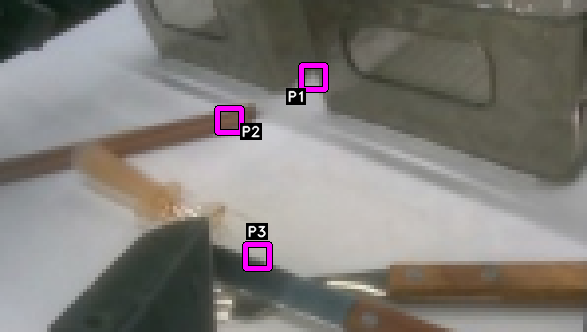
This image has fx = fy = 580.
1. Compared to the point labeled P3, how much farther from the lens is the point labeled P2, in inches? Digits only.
3.5
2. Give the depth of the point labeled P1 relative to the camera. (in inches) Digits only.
14.5
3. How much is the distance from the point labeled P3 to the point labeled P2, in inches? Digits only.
4.5
